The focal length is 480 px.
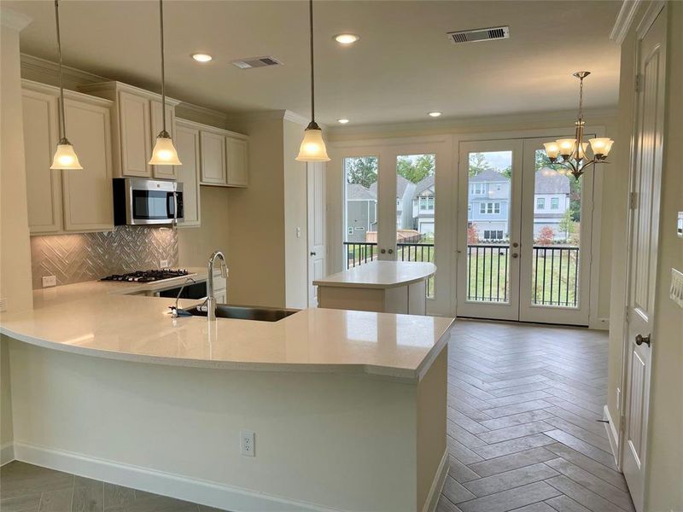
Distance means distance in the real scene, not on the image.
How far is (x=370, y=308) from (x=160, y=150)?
208 cm

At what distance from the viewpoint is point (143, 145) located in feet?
13.6

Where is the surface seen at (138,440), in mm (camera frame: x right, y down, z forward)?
(-1087, 991, 2568)

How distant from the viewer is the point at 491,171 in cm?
634

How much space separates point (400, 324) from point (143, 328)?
4.30 feet

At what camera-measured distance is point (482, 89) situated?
4758mm

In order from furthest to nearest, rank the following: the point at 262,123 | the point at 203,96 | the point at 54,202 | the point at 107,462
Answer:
the point at 262,123
the point at 203,96
the point at 54,202
the point at 107,462

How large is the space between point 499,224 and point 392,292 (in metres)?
2.95

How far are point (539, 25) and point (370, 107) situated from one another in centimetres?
263

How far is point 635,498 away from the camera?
2389 mm

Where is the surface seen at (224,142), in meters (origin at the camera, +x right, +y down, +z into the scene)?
(-1.33, -1.29, 5.48)

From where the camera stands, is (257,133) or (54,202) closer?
(54,202)

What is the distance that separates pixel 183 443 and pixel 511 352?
12.1 feet

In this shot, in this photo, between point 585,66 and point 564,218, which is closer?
point 585,66

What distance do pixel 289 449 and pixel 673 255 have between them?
183 cm

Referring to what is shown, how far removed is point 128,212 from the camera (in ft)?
13.0

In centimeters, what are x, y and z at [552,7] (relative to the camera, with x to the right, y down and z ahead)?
(126, -148, 286)

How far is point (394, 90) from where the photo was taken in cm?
477

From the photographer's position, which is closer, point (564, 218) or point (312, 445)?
point (312, 445)

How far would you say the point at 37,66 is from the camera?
12.0 feet

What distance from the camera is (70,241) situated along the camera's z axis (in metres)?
3.94

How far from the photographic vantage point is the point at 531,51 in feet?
11.9

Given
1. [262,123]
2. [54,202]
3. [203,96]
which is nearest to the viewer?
[54,202]
